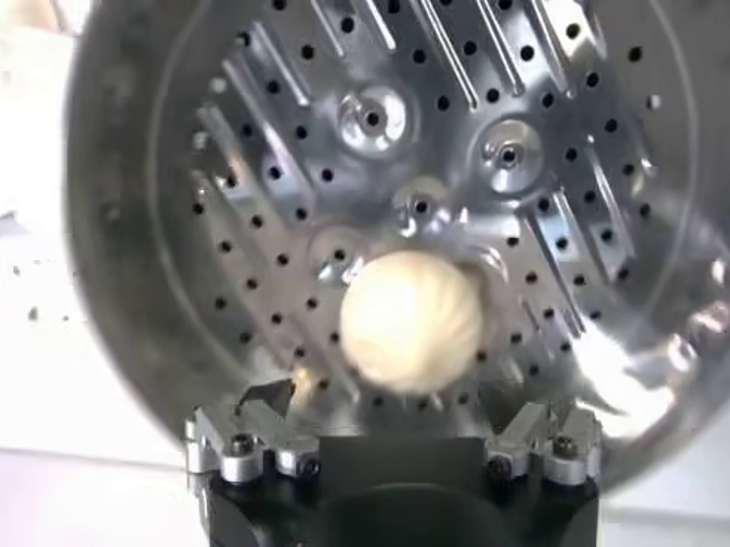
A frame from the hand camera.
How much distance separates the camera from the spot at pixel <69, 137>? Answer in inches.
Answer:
Approximately 6.9 in
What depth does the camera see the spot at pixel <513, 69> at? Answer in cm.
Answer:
Approximately 23.6 cm
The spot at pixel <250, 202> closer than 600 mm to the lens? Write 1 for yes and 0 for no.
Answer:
1
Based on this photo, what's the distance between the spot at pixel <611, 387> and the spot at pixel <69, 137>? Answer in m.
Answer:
Approximately 0.283 m
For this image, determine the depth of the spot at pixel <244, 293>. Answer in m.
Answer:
Approximately 0.275 m
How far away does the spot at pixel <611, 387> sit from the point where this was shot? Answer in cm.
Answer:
Approximately 26.6 cm
